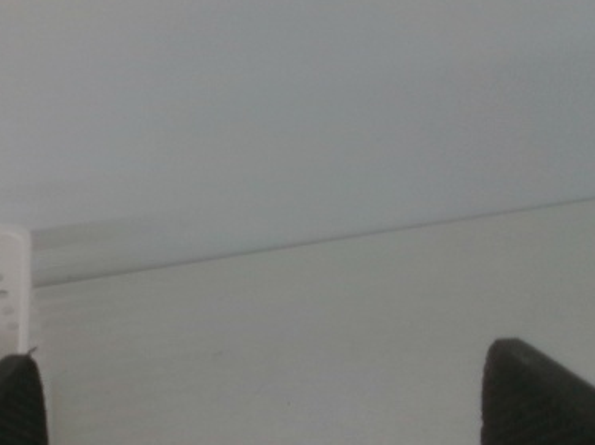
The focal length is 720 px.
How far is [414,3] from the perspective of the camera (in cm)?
55.6

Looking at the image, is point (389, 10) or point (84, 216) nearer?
point (389, 10)

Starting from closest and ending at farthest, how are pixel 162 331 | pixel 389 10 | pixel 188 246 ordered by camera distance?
1. pixel 389 10
2. pixel 162 331
3. pixel 188 246

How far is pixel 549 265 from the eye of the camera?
2.175 feet

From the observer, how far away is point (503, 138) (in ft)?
2.19

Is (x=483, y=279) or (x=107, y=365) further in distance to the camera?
(x=483, y=279)

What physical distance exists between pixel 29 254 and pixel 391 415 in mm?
287

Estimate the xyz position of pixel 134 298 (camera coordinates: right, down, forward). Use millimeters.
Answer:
(-148, 69, 642)

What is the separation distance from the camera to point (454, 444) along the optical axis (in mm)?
523

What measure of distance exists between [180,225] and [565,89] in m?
0.36

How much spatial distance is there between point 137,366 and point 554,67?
43.1cm

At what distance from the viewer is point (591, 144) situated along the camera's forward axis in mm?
696

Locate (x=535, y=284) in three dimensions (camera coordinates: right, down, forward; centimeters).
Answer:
(20.7, 5.4, 64.4)

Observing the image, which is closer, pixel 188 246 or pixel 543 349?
pixel 543 349

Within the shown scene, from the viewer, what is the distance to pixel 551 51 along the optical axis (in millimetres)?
615

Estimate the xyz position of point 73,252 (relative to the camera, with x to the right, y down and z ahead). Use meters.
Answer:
(-0.204, 0.028, 0.645)

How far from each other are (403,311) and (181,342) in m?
0.19

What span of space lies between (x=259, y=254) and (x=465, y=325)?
19.8 centimetres

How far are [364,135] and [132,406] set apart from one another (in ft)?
0.98

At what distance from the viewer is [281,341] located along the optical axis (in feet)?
1.97

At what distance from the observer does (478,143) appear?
66.4cm

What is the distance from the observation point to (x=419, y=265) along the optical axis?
665 mm

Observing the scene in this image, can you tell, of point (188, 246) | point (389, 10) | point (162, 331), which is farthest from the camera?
point (188, 246)
